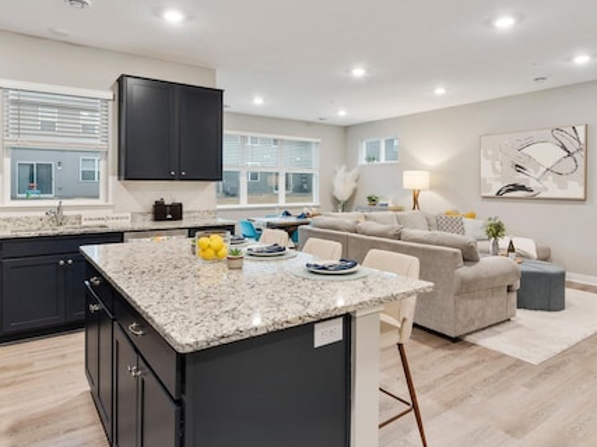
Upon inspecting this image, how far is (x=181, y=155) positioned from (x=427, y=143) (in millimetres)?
4869

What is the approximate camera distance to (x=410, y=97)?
6362mm

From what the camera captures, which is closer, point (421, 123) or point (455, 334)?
point (455, 334)

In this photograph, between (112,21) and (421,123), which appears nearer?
(112,21)

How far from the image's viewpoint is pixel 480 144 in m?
6.64

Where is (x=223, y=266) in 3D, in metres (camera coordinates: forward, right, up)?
(2.18, -0.39, -0.22)

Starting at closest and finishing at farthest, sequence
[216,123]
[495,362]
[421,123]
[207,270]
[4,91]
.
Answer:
[207,270] → [495,362] → [4,91] → [216,123] → [421,123]

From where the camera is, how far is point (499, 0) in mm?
3003

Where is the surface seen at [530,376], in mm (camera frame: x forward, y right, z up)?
(2960, 1657, -1081)

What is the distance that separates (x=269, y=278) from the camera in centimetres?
187

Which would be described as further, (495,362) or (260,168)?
(260,168)

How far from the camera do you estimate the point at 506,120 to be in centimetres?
628

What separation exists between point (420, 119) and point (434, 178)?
1172mm

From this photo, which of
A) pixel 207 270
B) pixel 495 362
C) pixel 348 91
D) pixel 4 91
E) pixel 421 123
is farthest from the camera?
pixel 421 123

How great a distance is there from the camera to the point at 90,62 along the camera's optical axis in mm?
4156

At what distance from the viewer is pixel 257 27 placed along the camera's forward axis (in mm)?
3625

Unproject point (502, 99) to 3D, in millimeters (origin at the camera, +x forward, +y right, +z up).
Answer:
(6317, 3234, 1965)

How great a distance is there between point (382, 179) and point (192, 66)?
4993 millimetres

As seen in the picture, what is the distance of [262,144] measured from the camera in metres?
8.30

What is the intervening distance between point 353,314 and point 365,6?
2643 mm

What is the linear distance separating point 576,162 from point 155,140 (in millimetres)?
5398

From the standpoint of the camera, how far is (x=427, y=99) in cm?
655

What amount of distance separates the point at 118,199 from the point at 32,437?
2572 mm
